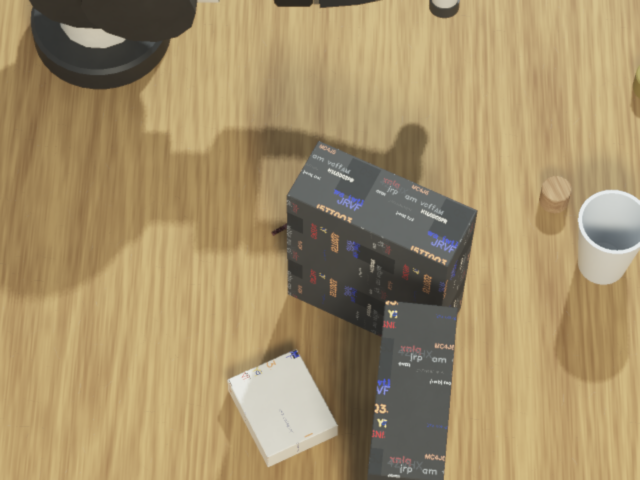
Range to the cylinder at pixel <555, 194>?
1.86 m
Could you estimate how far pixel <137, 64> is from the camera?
1.91 m
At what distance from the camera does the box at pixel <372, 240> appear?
1.65 m
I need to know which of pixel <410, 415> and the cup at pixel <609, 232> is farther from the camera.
The cup at pixel <609, 232>
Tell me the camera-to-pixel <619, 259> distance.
1.77 m
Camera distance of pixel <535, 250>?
1.86 m
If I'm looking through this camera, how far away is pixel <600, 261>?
1.79 m
